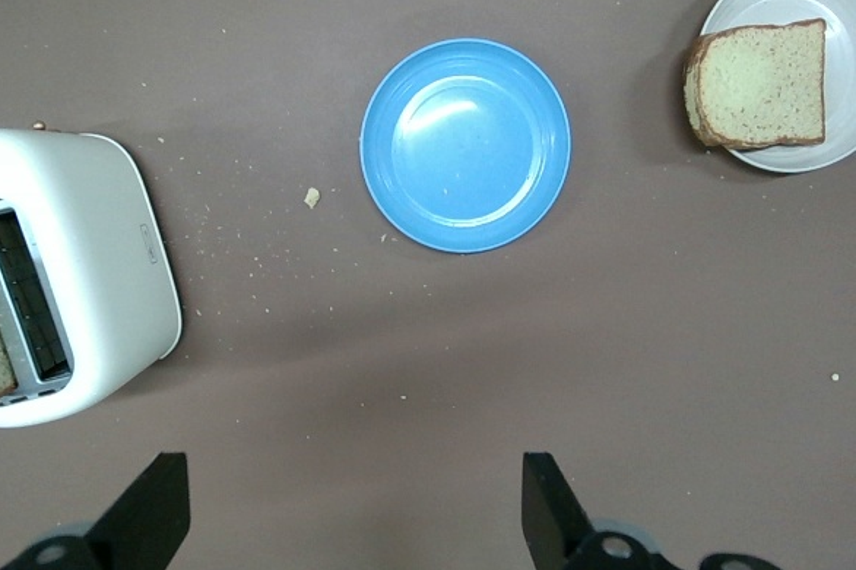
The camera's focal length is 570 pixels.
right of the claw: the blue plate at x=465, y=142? Yes.
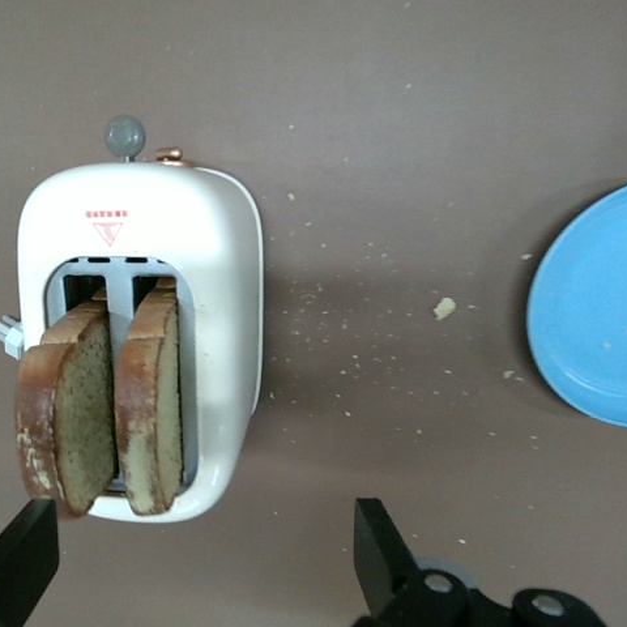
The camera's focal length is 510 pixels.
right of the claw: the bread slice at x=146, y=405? No.
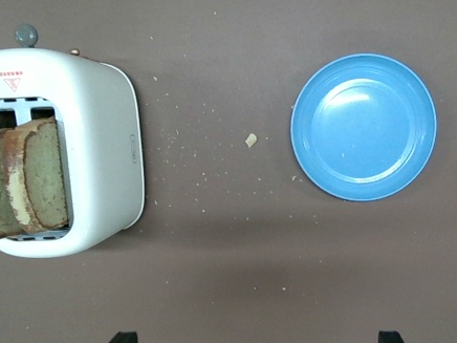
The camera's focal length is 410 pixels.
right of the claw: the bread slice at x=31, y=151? No.
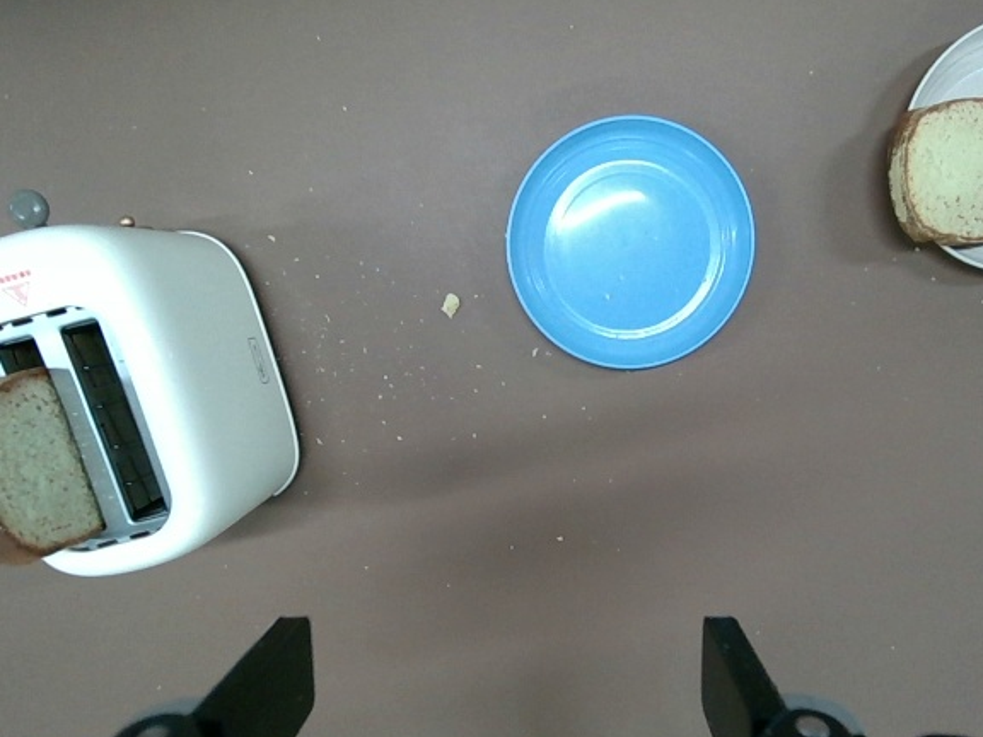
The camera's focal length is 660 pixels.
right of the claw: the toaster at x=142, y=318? No.
